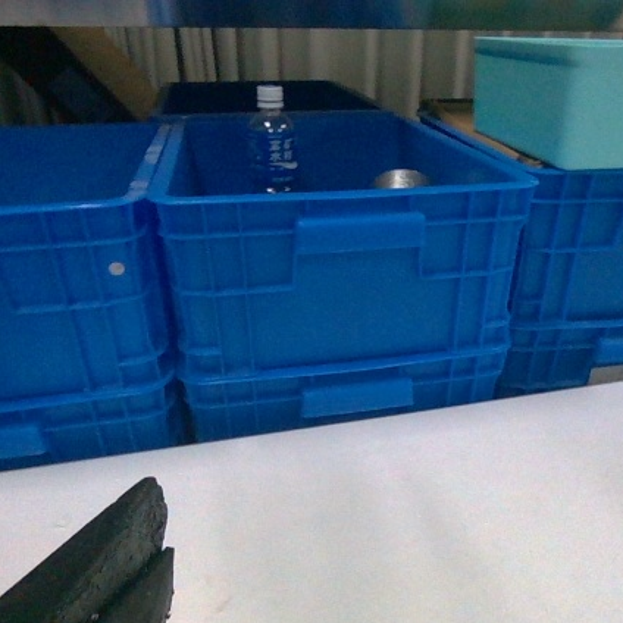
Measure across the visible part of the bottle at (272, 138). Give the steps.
True span ~ 5.5 cm
Edges: (250, 141), (294, 137)
Span in the image = sqrt((294 - 250)**2 + (141 - 137)**2) = 44 px
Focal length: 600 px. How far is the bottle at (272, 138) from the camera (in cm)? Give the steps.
Depth = focal length * true span / span in the image = 600 * 5.5 / 44 = 75.0 cm
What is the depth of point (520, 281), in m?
0.597
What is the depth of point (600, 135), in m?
0.523
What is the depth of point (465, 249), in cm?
51.1
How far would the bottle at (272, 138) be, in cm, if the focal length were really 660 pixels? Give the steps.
Depth = focal length * true span / span in the image = 660 * 5.5 / 44 = 82.5 cm
